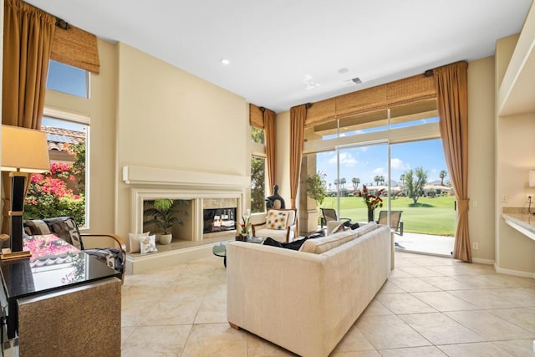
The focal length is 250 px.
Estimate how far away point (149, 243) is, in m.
3.96
